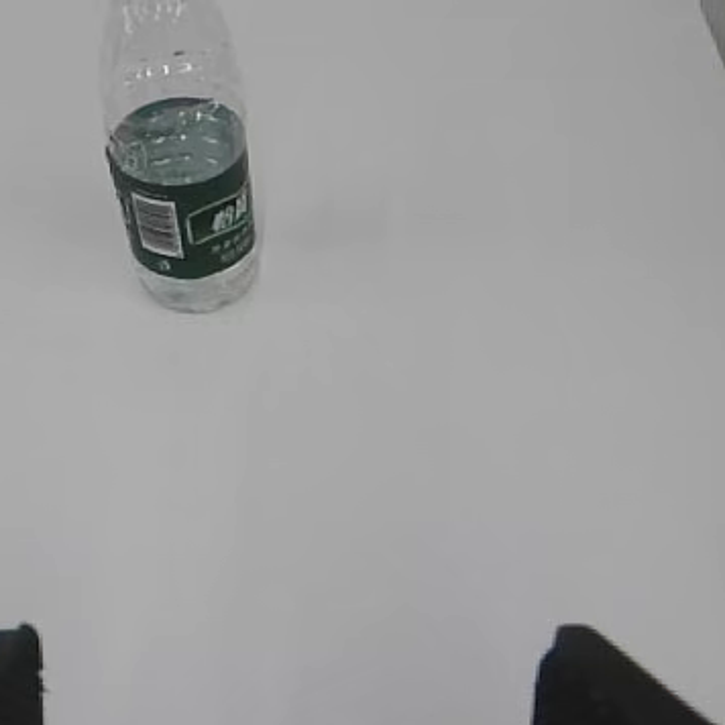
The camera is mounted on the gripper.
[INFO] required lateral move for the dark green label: left
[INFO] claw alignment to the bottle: 1.5in left, then 1.7in up
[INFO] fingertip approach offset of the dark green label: 13.2in
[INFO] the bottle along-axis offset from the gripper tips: 12.7in
